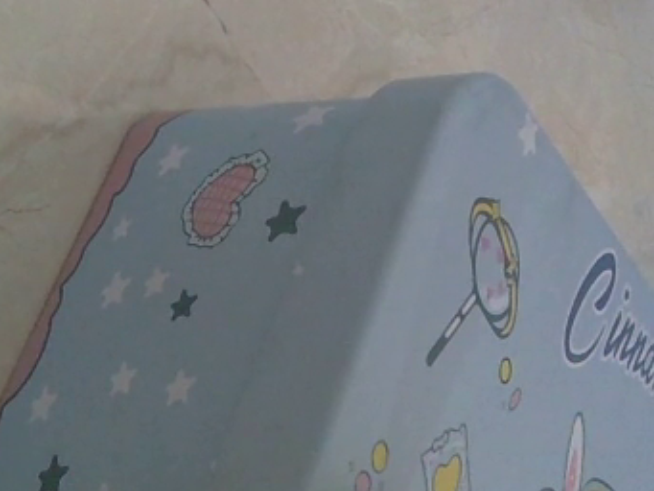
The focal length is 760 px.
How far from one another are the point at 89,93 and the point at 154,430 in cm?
7.2

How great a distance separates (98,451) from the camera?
0.11m

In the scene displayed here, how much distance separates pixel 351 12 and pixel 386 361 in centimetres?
13.1

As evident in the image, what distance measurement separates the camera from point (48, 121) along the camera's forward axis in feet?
0.45

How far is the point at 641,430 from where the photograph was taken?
0.528 feet

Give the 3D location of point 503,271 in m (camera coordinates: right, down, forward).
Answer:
(0.025, 0.004, 0.112)

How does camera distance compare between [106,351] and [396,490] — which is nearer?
[396,490]

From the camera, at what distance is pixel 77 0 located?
139 millimetres

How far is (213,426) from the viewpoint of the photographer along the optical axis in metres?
0.10

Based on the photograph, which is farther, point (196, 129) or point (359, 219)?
point (196, 129)

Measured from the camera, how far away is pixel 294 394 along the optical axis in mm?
91

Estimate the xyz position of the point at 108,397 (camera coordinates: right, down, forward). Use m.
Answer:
(-0.033, 0.023, 0.112)

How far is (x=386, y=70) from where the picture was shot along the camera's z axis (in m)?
0.21

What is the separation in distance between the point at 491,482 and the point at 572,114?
223mm

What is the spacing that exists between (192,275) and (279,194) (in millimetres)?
18

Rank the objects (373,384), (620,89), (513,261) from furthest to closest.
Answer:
1. (620,89)
2. (513,261)
3. (373,384)

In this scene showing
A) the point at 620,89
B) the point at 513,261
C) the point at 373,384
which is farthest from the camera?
the point at 620,89

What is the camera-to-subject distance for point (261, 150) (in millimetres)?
118

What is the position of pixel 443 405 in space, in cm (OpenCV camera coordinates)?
(1.6, 2.2, 10.4)

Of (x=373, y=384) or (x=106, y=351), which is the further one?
(x=106, y=351)

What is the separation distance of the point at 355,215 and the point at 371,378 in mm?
21

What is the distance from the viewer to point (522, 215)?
0.11 m

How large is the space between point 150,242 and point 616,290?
3.34 inches
